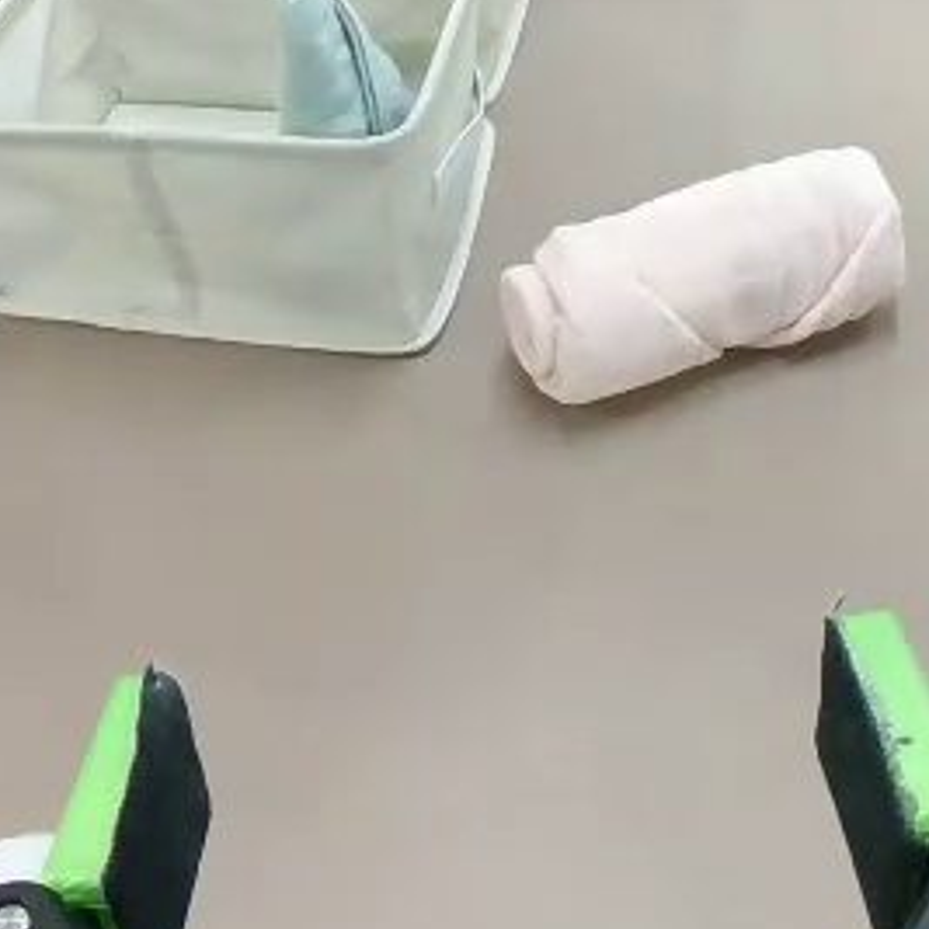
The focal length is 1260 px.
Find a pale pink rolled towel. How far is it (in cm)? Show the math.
Pixel: (711, 273)
Endpoints: (680, 190), (726, 351)
Span in pixels = sqrt((726 - 680)^2 + (351 - 190)^2) = 167 px
Actual span ≈ 8.4 cm
Depth = focal length * actual span / span in pixels = 1260 * 8.4 / 167 = 63.4 cm
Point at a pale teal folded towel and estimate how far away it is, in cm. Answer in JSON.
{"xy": [332, 60], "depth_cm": 58.5}
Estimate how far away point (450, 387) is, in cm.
65.6
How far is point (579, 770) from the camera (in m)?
0.502
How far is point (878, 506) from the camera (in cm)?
57.8
